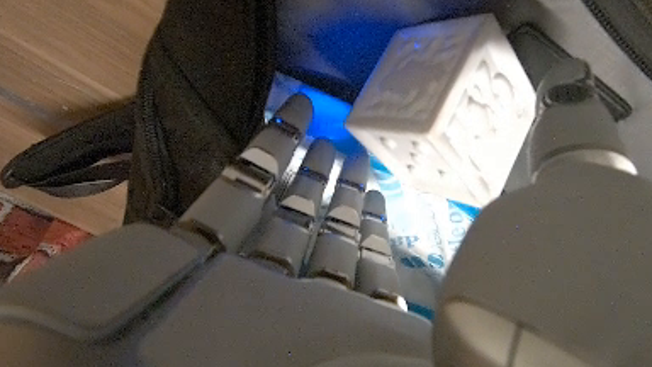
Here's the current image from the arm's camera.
**Question:** Find the distance between the white cube located at <438, 92> and the camera.
**Answer:** 128 millimeters

**Question:** How far is the white cube located at <438, 92> located from the surface at <264, 9>?
**Answer:** 67 millimeters

**Question:** farther from camera: the surface at <174, 112> or the surface at <60, 50>?
**Answer:** The surface at <60, 50>

